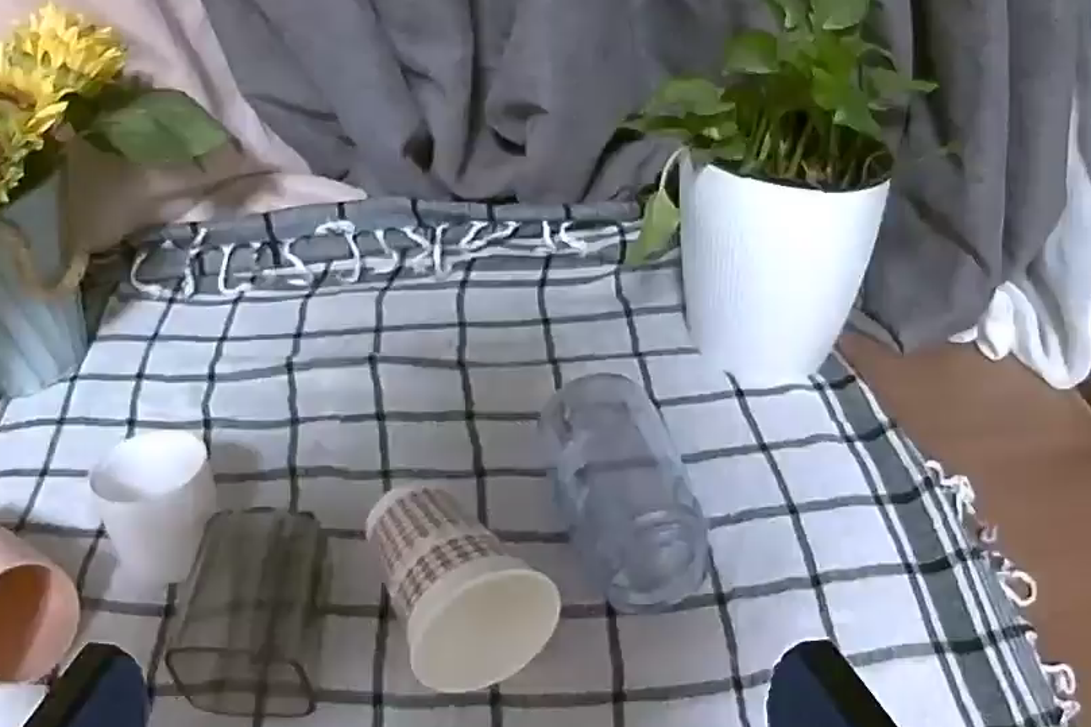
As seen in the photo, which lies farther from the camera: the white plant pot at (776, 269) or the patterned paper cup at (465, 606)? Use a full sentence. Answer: Between the white plant pot at (776, 269) and the patterned paper cup at (465, 606), the more distant from the lens is the white plant pot.
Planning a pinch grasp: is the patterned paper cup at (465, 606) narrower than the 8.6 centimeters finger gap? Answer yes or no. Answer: Yes.
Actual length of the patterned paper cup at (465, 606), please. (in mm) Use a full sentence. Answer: The span of the patterned paper cup at (465, 606) along its longest direction is 100 millimeters.
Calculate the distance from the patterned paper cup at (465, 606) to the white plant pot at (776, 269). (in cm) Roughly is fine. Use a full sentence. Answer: The segment joining the patterned paper cup at (465, 606) and the white plant pot at (776, 269) has a length of 29 centimeters.
